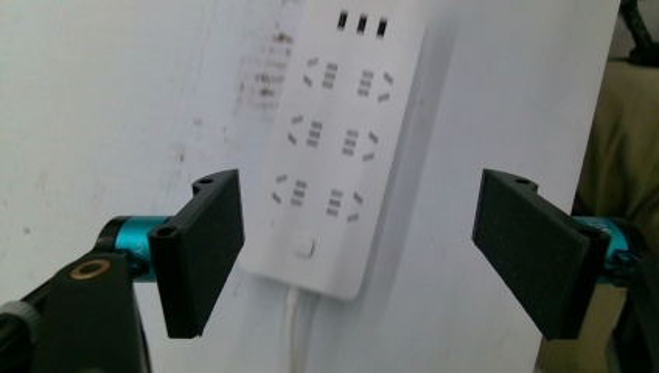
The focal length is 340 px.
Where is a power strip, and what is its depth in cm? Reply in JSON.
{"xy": [311, 219], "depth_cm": 22.8}
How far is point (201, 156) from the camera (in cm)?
27.0
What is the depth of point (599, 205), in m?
0.382
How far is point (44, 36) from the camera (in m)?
0.292
